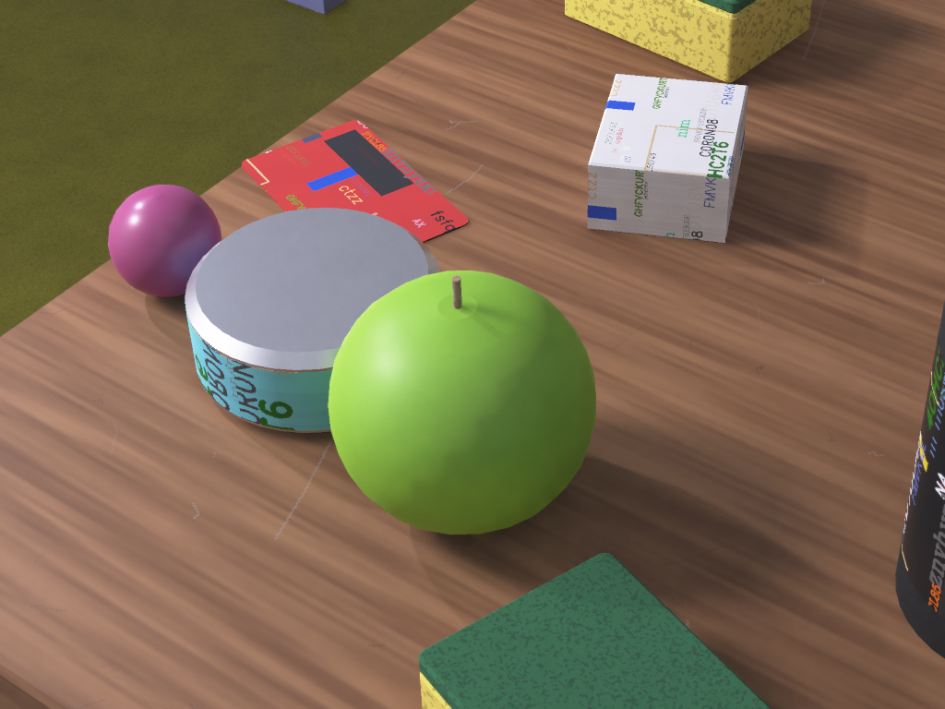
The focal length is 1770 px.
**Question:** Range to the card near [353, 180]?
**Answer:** around 68.6 centimetres

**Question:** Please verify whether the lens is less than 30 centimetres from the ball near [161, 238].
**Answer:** no

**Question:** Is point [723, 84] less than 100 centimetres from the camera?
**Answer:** yes

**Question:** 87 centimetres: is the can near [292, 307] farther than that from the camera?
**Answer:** no

